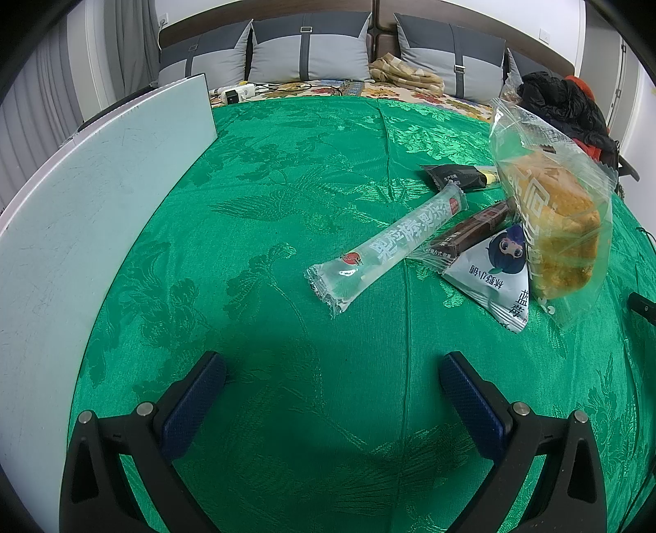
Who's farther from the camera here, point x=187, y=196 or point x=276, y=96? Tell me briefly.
It would be point x=276, y=96.

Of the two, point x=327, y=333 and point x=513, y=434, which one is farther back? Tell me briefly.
Point x=327, y=333.

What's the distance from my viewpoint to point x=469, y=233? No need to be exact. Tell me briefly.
0.14 meters, roughly.

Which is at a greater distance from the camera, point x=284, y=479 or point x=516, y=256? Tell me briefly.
Point x=516, y=256 sits farther back.

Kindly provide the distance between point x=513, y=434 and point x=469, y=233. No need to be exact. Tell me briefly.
~0.12 meters

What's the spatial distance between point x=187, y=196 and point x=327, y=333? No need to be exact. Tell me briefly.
Looks like 0.18 meters.

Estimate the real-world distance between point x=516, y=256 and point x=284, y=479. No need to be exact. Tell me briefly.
About 0.15 meters apart.

